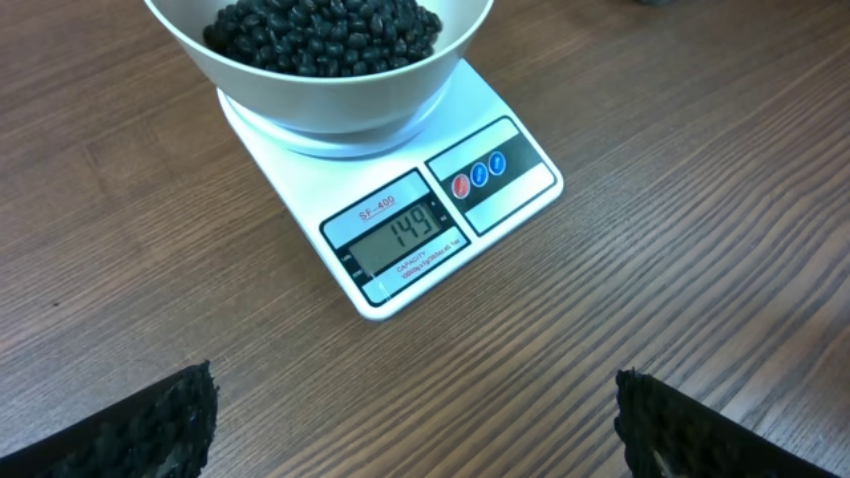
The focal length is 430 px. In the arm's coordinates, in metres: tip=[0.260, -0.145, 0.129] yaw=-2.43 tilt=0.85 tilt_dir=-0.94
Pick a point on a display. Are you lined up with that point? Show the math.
Display: at (391, 240)
Where the gripper would land if lowered vertically: (398, 407)
Gap right in the picture ≈ -0.008 m
Gap up in the picture ≈ 0.086 m
Picture right, in the arm's axes = (cos(yaw), sin(yaw)) = (cos(-2.43), sin(-2.43)) = (-0.757, -0.653)
Picture up, in the arm's axes = (-sin(yaw), cos(yaw)) = (0.653, -0.757)
Move = gap right × picture right + gap up × picture up = -0.008 × (-0.757, -0.653) + 0.086 × (0.653, -0.757) = (0.062, -0.060) m
Target = tip + move = (0.260, -0.145) + (0.062, -0.060) = (0.322, -0.205) m
Distance to move = √(0.062² + (-0.060)²) = 0.086 m
Lined up (within 0.02 m)? 0.086 ≥ 0.02, so no
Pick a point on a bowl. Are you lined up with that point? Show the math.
Bowl: at (314, 105)
Where the gripper would land if lowered vertically: (398, 407)
Gap right in the picture ≈ -0.044 m
Gap up in the picture ≈ 0.119 m
Picture right, in the arm's axes = (cos(yaw), sin(yaw)) = (cos(-2.43), sin(-2.43)) = (-0.757, -0.653)
Picture up, in the arm's axes = (-sin(yaw), cos(yaw)) = (0.653, -0.757)
Move = gap right × picture right + gap up × picture up = -0.044 × (-0.757, -0.653) + 0.119 × (0.653, -0.757) = (0.111, -0.061) m
Target = tip + move = (0.260, -0.145) + (0.111, -0.061) = (0.371, -0.206) m
Distance to move = √(0.111² + (-0.061)²) = 0.127 m
Lined up (within 0.02 m)? 0.127 ≥ 0.02, so no
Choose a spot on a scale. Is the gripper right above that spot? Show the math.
Scale: at (405, 194)
Where the gripper would land if lowered vertically: (398, 407)
Gap right in the picture ≈ -0.001 m
Gap up in the picture ≈ 0.114 m
Picture right, in the arm's axes = (cos(yaw), sin(yaw)) = (cos(-2.43), sin(-2.43)) = (-0.757, -0.653)
Picture up, in the arm's axes = (-sin(yaw), cos(yaw)) = (0.653, -0.757)
Move = gap right × picture right + gap up × picture up = -0.001 × (-0.757, -0.653) + 0.114 × (0.653, -0.757) = (0.075, -0.086) m
Target = tip + move = (0.260, -0.145) + (0.075, -0.086) = (0.335, -0.231) m
Distance to move = √(0.075² + (-0.086)²) = 0.114 m
Lined up (within 0.02 m)? 0.114 ≥ 0.02, so no
